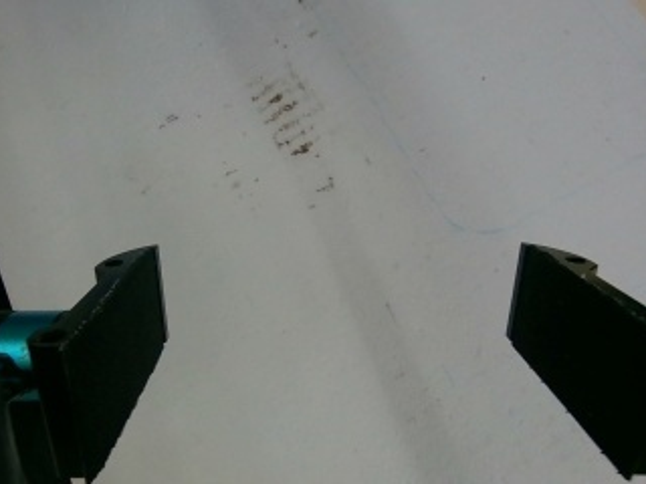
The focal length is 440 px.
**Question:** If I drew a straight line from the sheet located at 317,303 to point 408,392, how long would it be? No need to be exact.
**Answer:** 8 cm.

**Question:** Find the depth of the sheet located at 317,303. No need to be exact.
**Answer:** 30 cm.

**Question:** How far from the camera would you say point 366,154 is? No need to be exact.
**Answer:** 32 cm.

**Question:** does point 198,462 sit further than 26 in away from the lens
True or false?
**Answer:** False.

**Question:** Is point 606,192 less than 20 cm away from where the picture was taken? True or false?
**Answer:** False.

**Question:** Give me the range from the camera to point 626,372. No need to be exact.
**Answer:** 7 cm.

